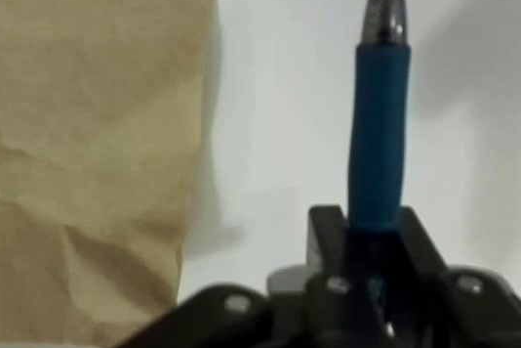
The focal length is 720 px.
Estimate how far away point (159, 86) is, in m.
0.194
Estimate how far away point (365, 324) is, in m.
0.111
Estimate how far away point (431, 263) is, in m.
0.138
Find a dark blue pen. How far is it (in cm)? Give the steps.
Position in the image: (382, 54)
Edges: (355, 95), (406, 98)
Size in pixels = sqrt((406 - 355)**2 + (98 - 95)**2) = 51 px
Physical size ~ 1.0 cm
Distance from the camera = focal length * physical size / size in pixels = 720 * 1.0 / 51 = 14.1 cm
